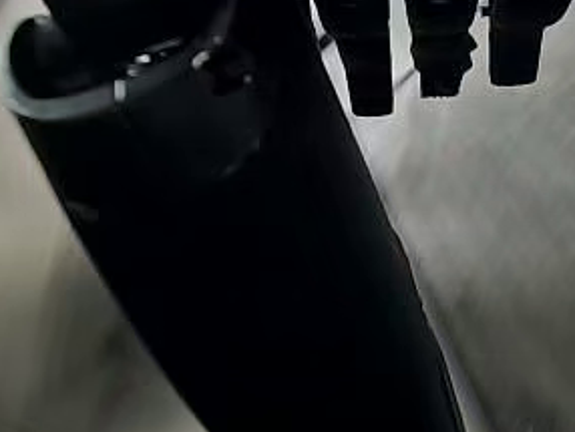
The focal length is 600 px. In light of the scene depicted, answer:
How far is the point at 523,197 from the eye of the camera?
0.747m

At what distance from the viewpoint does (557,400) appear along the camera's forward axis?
0.602 metres

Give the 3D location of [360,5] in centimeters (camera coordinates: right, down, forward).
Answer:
(1.4, -4.2, 11.6)

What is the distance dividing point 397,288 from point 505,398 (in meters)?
0.630

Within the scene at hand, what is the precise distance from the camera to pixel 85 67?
0.058 metres

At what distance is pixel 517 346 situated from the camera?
0.658 meters

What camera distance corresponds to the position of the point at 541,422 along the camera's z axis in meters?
0.604

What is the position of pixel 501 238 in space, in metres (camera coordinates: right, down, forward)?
(0.268, 0.028, 0.741)

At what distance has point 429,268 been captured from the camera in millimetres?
802

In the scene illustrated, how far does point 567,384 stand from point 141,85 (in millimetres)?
648

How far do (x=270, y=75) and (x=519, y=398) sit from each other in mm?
654

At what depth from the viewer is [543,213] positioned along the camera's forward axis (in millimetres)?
713

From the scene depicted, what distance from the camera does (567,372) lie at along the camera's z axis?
60.7 cm

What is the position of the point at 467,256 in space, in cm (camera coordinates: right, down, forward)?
(23.1, 5.2, 76.6)

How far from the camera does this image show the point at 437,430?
9.4 cm
